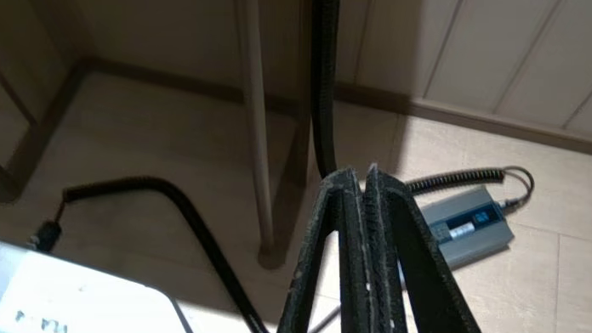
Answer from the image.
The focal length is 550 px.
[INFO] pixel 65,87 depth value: 105.3 centimeters
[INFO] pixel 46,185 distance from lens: 97.0 centimeters
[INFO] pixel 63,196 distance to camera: 95.6 centimeters
